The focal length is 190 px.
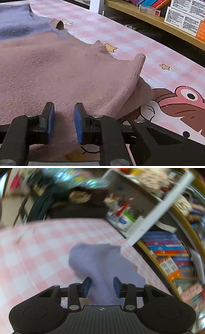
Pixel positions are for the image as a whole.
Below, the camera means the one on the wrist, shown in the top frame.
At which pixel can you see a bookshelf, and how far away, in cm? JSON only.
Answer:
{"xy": [159, 20], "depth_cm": 43.8}

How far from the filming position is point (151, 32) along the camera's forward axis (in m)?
0.49

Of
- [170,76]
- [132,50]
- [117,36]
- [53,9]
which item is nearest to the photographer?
[170,76]

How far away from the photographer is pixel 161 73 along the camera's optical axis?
30.8 cm

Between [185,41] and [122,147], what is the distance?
43.0 centimetres

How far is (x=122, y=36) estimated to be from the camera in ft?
1.34

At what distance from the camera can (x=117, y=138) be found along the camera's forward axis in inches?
3.05

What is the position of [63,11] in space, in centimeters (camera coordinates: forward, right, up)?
(50.0, -10.5, 19.8)

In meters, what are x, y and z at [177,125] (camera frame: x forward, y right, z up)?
(0.213, 0.089, -0.051)

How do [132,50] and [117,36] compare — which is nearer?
[132,50]

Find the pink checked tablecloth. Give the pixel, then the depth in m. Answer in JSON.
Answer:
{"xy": [121, 35], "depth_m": 0.413}

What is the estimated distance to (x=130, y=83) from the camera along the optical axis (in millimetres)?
162

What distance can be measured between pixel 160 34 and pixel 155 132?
0.44 m

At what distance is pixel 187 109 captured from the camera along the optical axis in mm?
240

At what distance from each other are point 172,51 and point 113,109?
0.30m

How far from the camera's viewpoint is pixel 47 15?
0.45 meters

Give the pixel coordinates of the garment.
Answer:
[23,71]

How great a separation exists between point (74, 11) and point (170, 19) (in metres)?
0.26

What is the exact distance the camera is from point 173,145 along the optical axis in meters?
0.07
